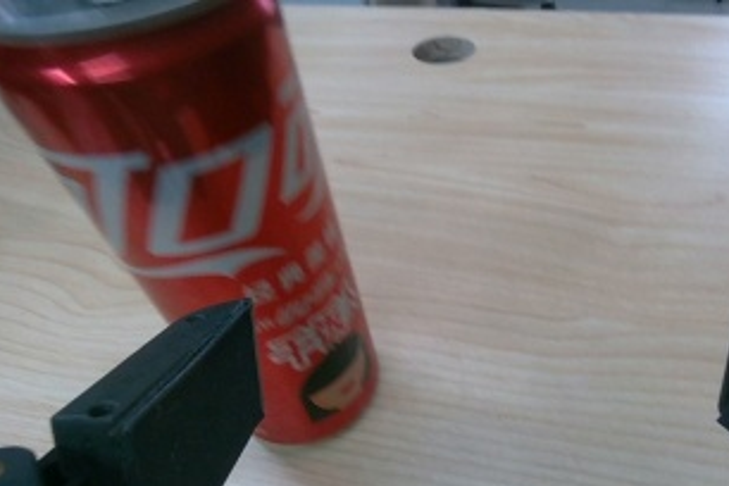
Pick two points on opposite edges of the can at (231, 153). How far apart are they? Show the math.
Actual span ≈ 5.3 cm
Opposite edges: (110, 242), (303, 102)
Span in the image = sqrt((303 - 110)^2 + (242 - 102)^2) = 238 px
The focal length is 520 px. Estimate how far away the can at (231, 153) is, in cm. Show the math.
Distance = focal length * actual span / span in the image = 520 * 5.3 / 238 = 11.6 cm
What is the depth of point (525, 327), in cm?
21.9
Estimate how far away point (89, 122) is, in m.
0.092
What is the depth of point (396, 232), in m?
0.265
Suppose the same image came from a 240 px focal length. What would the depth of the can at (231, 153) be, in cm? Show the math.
Distance = focal length * actual span / span in the image = 240 * 5.3 / 238 = 5.3 cm
